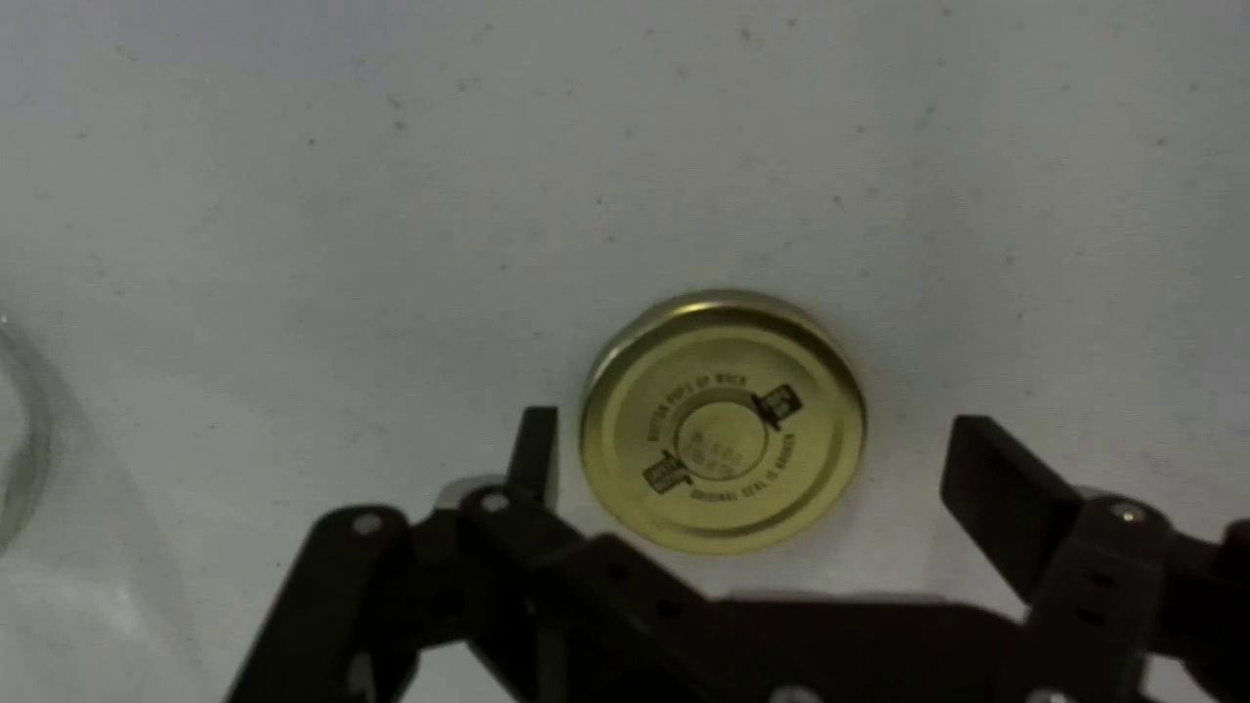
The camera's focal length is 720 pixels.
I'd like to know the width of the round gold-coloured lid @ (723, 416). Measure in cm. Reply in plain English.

It measures about 6.5 centimetres.

